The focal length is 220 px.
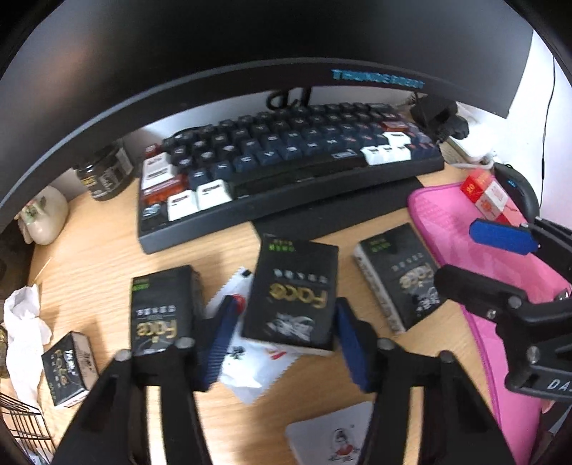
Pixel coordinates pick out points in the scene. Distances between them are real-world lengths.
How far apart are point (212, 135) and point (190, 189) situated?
0.214ft

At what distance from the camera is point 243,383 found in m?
0.103

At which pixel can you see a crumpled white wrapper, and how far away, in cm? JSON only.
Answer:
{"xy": [247, 372], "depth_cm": 10.6}

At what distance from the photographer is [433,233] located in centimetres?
15.3

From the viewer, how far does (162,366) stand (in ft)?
0.203

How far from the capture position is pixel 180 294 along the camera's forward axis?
109mm

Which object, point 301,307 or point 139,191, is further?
point 139,191

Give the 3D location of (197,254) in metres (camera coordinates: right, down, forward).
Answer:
(-0.061, 0.007, 0.148)

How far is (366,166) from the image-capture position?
0.561ft

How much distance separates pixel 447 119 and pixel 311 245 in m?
0.292

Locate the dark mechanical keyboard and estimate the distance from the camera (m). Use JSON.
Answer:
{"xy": [290, 172], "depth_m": 0.157}

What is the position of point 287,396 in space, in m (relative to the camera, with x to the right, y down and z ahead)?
(0.002, 0.085, 0.101)

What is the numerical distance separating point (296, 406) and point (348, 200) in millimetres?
151

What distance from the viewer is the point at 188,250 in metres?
0.149

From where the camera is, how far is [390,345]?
7.5 centimetres

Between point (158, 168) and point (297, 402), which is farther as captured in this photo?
point (158, 168)

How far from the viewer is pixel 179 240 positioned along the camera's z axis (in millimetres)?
145

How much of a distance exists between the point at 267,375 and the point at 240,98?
0.844ft

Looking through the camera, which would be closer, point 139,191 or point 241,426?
point 241,426
